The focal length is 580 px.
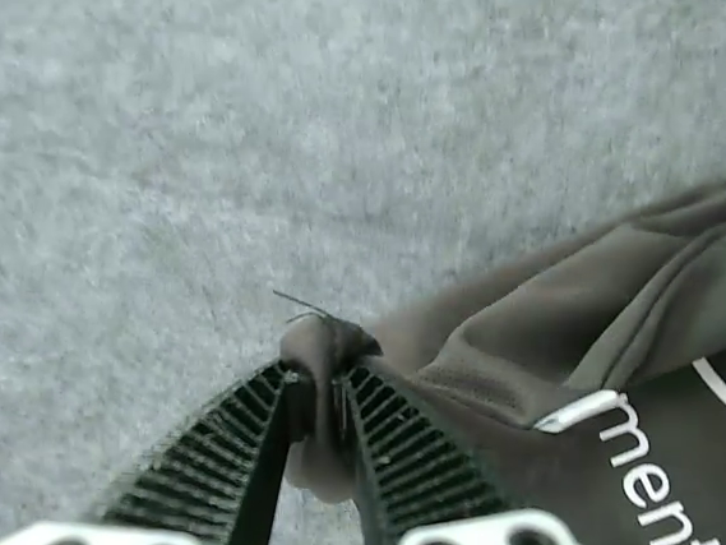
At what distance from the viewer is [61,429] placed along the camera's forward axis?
21.0cm

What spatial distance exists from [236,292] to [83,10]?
0.121 m

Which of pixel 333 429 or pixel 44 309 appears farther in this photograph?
pixel 44 309

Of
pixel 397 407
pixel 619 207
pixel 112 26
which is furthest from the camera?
pixel 112 26

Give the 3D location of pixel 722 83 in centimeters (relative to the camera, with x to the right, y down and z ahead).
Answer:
(11.3, -6.0, 18.7)

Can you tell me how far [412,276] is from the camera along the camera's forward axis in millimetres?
196

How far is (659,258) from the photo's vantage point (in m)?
0.170

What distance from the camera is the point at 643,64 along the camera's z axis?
18.9 centimetres

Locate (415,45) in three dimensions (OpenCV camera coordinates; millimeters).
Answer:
(18, -77, 198)

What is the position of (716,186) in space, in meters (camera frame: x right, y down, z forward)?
(0.110, -0.027, 0.185)

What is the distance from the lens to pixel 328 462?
124mm

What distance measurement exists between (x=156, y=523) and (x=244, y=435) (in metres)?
0.022

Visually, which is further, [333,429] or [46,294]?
[46,294]

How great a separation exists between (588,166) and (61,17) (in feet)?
0.646

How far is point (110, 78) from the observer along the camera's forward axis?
0.210m

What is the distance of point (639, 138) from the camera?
0.620 feet

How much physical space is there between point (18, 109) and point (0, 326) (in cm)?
8.2

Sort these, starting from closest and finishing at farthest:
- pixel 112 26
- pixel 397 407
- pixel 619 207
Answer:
pixel 397 407 → pixel 619 207 → pixel 112 26

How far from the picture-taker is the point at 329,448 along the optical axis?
12.2cm

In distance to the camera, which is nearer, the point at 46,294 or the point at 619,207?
the point at 619,207

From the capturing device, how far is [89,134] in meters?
0.211

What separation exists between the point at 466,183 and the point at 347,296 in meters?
0.055

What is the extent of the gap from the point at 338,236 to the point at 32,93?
129 mm
